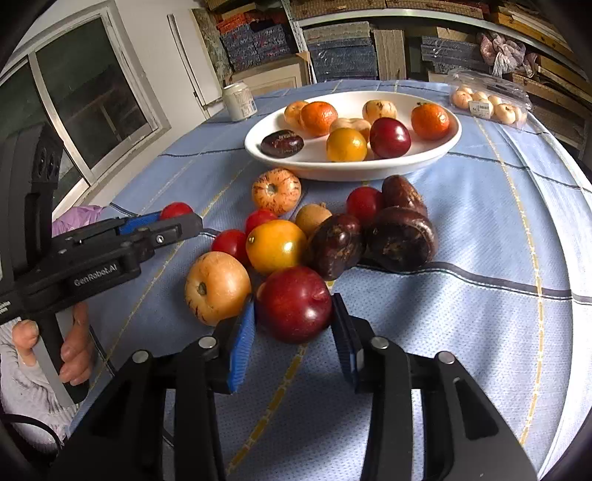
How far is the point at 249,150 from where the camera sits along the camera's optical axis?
0.22 metres

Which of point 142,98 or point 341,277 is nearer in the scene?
point 341,277

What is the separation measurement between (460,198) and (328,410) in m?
0.19

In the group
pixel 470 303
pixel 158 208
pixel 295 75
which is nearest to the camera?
pixel 470 303

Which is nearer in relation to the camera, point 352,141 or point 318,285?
point 318,285

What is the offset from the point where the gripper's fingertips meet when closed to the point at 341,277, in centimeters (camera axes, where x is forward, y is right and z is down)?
(1.3, 3.0, -1.5)

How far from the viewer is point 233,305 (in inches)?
4.75

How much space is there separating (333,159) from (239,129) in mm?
304

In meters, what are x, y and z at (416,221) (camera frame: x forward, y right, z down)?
(0.108, 0.065, -0.012)

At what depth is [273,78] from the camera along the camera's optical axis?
3.732 feet

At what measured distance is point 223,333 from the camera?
0.09 metres

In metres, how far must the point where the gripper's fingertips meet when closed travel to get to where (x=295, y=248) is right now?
0.03

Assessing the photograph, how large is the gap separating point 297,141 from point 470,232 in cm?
19.4

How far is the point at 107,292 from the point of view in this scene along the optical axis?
201mm

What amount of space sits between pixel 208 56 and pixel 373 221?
178.0 cm

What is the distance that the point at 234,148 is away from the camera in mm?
341

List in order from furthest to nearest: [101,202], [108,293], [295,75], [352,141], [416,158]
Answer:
[295,75] → [101,202] → [108,293] → [352,141] → [416,158]

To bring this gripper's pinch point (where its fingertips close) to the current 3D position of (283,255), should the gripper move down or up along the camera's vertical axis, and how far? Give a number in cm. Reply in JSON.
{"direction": "up", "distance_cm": 3.0}

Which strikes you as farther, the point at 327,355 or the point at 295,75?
the point at 295,75

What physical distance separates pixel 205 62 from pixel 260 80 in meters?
0.47

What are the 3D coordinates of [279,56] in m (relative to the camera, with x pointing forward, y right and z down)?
(1.125, -0.085, -1.233)

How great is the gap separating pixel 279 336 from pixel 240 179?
0.673ft

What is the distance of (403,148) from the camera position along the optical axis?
0.17 metres

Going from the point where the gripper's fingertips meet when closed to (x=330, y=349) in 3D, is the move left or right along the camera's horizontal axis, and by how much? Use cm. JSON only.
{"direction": "right", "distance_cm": 2.0}

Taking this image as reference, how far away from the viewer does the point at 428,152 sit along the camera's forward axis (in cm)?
14.0

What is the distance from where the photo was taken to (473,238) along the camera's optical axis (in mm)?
126

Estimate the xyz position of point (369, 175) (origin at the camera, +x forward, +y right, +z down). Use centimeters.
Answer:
(16.2, 5.8, -5.2)
